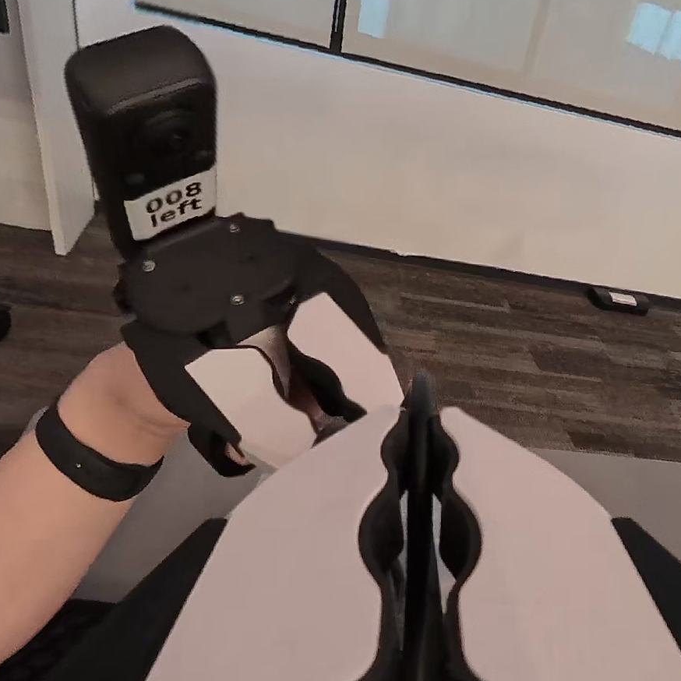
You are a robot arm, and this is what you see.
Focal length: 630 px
The image puts the spot at pixel (123, 637) at a depth of 3.0 inches.
Along the camera's viewing axis, the spot at pixel (269, 553) is 3.5 inches out.
In camera coordinates, the spot at pixel (135, 115) has a depth of 8.9 inches.
The spot at pixel (227, 480) has a depth from the camera of 24.2 inches.
As far as I can tell, the spot at pixel (373, 157) is 110.0 inches from the camera.
Ranking the spot at pixel (420, 217) and the spot at pixel (139, 396) by depth, the farther comes out as the spot at pixel (420, 217).
